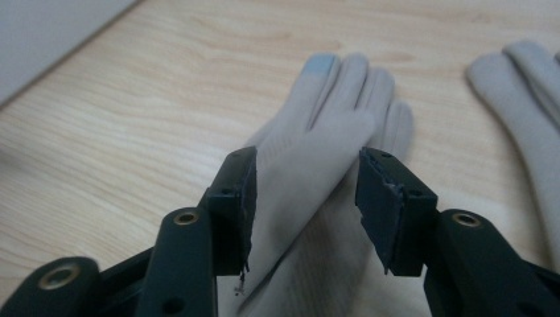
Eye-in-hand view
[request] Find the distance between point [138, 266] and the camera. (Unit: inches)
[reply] Around 2.6in
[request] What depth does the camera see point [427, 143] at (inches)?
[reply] Around 6.1in
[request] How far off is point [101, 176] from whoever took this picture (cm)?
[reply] Around 16.8cm
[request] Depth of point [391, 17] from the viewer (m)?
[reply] Around 0.226m
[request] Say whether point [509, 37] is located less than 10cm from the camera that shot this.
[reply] Nope
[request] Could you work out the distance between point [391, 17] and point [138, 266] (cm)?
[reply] Around 24.3cm
